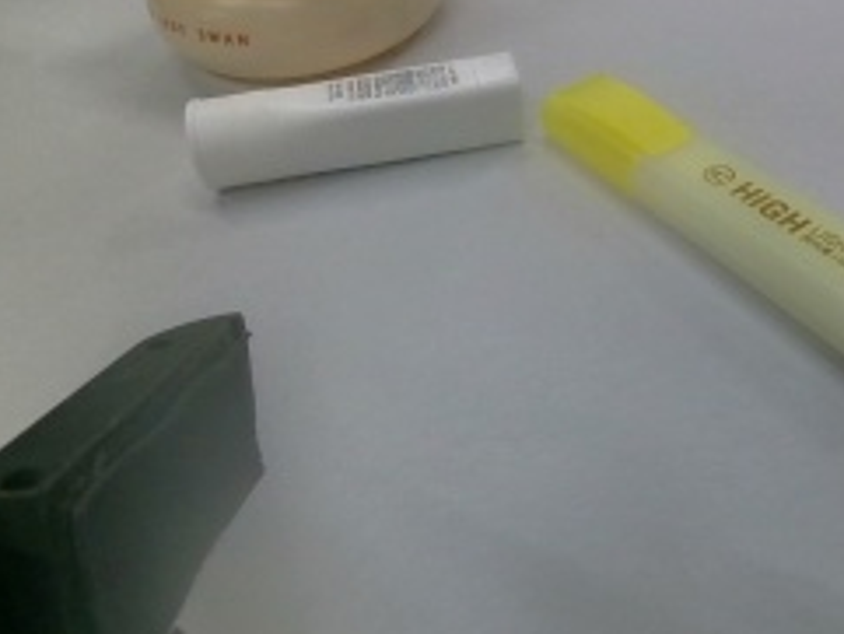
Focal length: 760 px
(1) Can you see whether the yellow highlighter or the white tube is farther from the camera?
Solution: The white tube
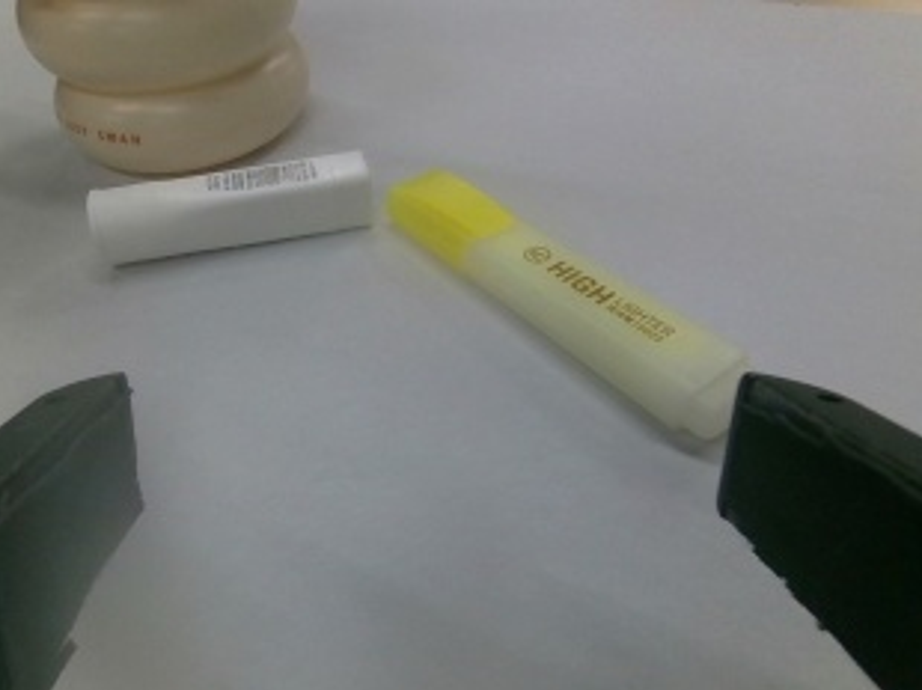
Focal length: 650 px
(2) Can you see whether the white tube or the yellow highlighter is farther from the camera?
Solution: The white tube
